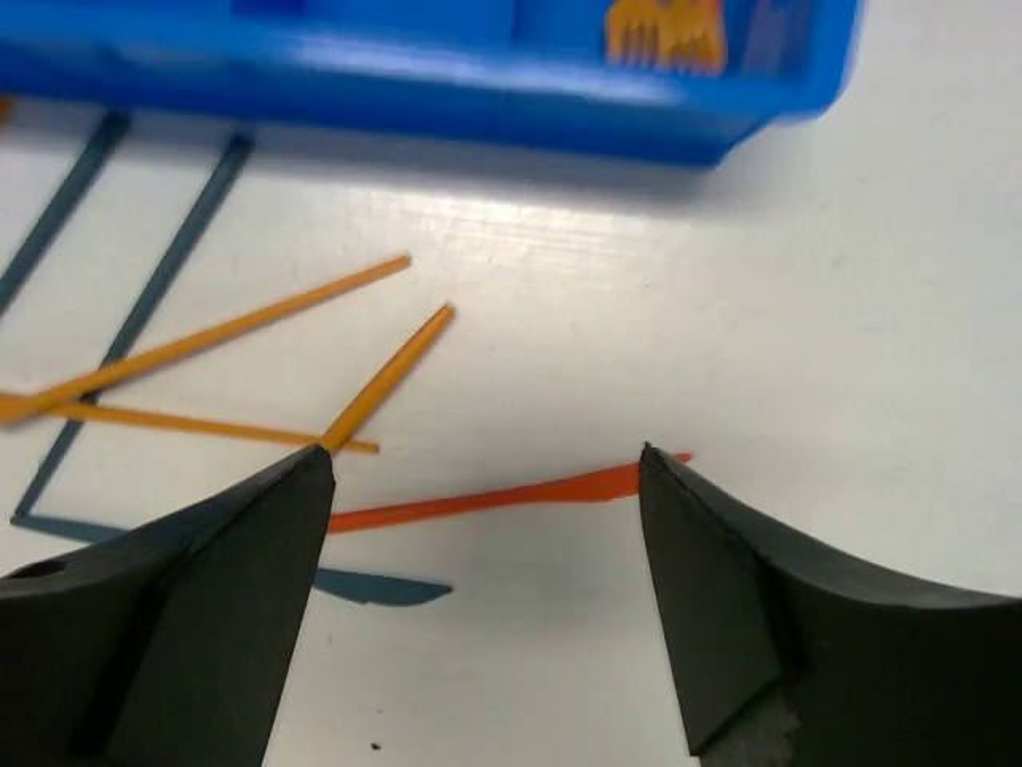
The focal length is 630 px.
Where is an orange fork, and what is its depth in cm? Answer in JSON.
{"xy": [663, 32], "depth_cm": 22.8}
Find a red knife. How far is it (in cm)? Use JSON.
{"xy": [497, 500], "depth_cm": 26.5}
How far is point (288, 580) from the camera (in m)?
0.121
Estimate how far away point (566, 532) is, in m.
0.267
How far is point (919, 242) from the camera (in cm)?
24.9
